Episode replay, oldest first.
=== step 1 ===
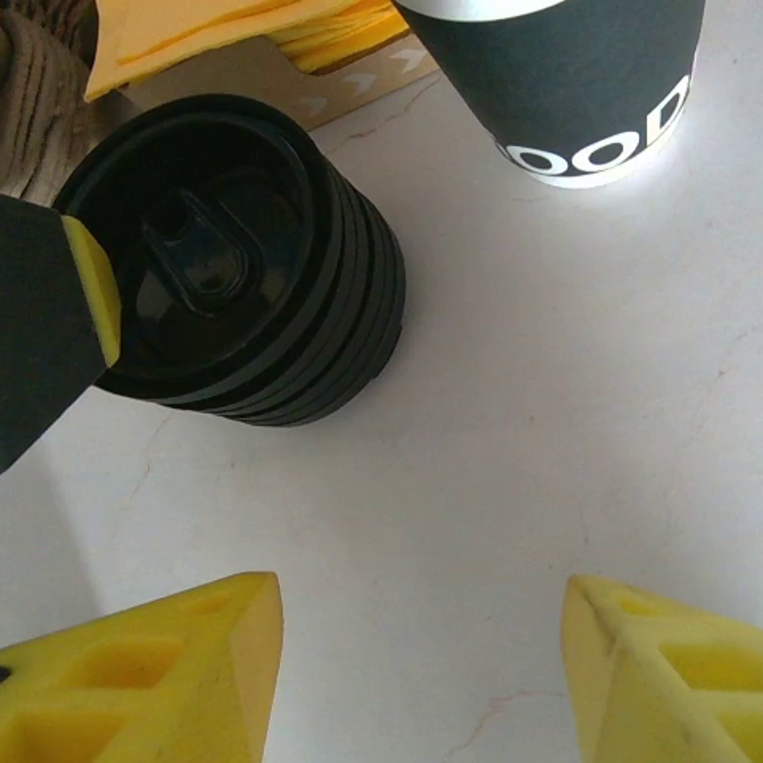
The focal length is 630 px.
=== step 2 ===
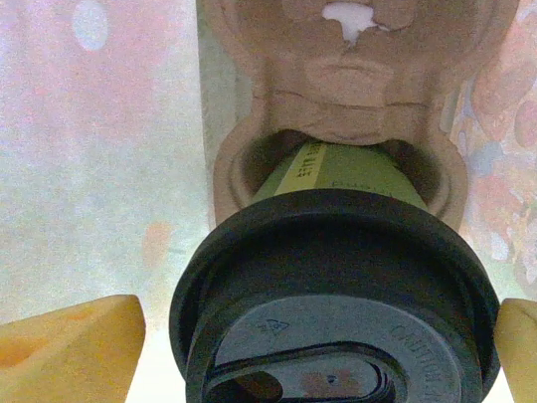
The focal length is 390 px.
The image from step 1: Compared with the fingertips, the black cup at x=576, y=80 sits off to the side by 0.036 metres right.
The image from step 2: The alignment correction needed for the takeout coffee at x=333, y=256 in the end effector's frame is 0.002 metres right and 0.018 metres up.
